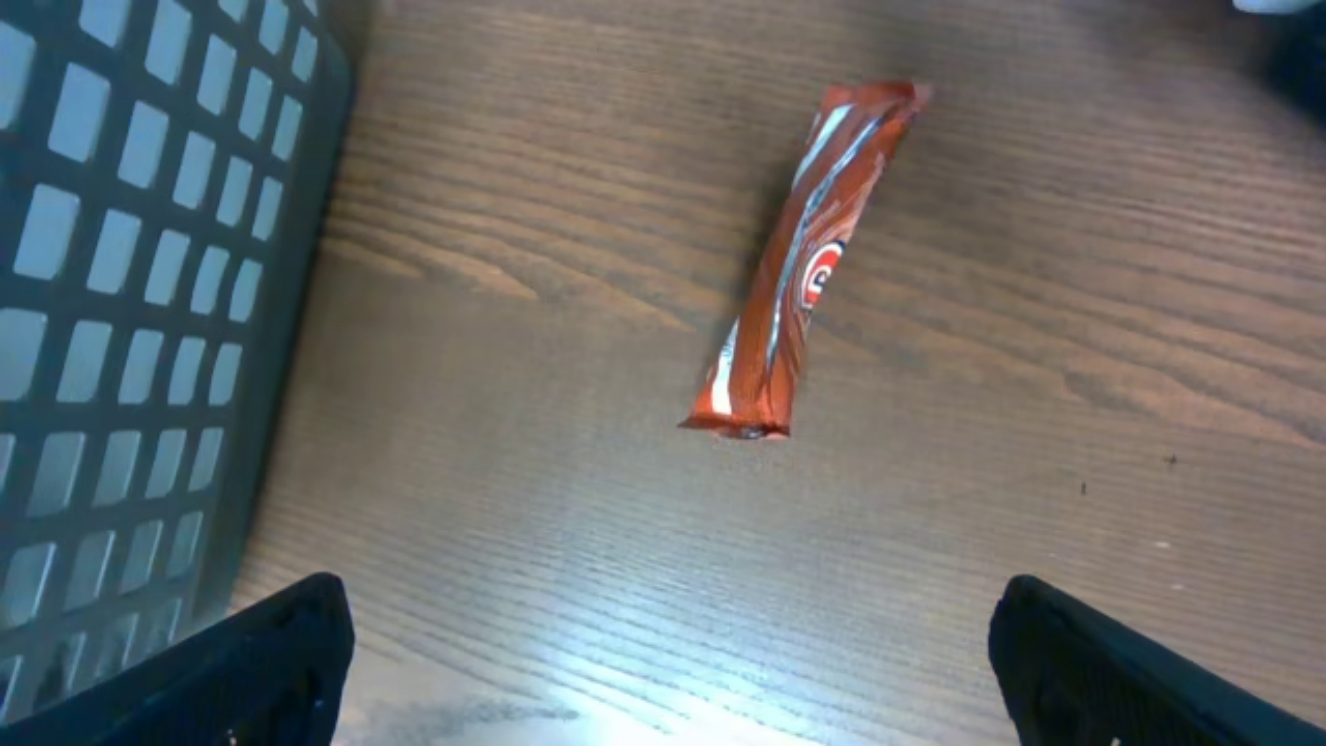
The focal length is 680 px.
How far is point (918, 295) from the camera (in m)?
0.307
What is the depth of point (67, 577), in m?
0.226
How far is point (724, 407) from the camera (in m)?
0.273
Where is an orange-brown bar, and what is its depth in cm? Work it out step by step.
Position in the image: (862, 121)
Edges: (732, 436), (885, 84)
Size in pixels = √((885 - 732)² + (436 - 84)²) = 384 px
Actual size ≈ 17.2 cm
Depth = focal length · actual size / size in pixels = 680 · 17.2 / 384 = 30.5 cm
